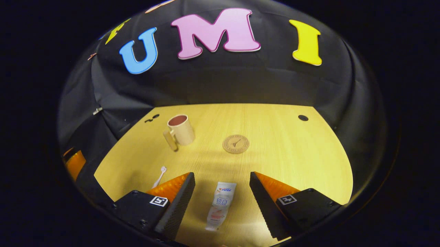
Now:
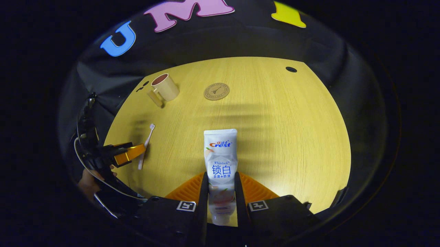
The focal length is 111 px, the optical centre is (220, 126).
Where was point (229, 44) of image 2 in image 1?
[247, 91]
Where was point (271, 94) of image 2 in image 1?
[288, 148]
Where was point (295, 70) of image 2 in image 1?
[307, 119]
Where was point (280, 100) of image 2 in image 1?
[296, 153]
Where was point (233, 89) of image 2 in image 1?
[252, 142]
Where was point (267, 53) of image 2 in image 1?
[281, 101]
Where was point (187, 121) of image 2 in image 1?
[205, 173]
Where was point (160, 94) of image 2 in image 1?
[175, 136]
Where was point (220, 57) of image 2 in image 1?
[236, 103]
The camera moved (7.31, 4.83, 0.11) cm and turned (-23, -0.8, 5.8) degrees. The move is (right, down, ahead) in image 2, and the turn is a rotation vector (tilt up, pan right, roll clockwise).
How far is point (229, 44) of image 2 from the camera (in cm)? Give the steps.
In image 1: (247, 91)
Lens distortion: too large to triangulate
Depth by eye ≈ 40.3 cm
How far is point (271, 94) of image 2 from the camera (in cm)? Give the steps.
In image 1: (288, 148)
Lens distortion: too large to triangulate
Depth by eye ≈ 32.2 cm
